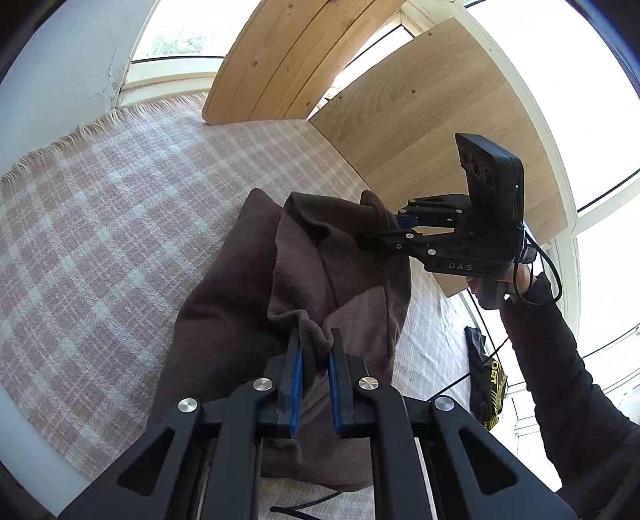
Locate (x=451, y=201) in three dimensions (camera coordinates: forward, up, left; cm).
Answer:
(21.5, 6.9, -13.6)

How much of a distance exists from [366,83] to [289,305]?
37.5cm

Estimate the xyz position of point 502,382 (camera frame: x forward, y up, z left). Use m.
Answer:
(0.393, -0.253, -0.416)

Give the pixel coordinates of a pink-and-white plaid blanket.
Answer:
(100, 224)

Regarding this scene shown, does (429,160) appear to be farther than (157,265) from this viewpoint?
Yes

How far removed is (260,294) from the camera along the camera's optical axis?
0.14 m

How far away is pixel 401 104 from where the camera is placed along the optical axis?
12.30 inches

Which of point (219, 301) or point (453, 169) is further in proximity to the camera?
point (453, 169)

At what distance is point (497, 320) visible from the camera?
628mm

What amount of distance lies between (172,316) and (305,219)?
11.6 centimetres

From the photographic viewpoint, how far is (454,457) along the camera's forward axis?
0.04 metres

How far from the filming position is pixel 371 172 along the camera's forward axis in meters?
0.40

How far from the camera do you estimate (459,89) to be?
0.857 ft

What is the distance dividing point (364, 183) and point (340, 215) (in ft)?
0.72

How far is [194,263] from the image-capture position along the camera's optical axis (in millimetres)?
142

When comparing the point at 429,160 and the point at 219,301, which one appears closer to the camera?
the point at 219,301

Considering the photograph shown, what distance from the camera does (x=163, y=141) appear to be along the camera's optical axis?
0.507ft

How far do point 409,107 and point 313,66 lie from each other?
16.3 cm

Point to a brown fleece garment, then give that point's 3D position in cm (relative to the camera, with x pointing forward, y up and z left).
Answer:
[224,304], at (13.1, -2.0, 5.3)
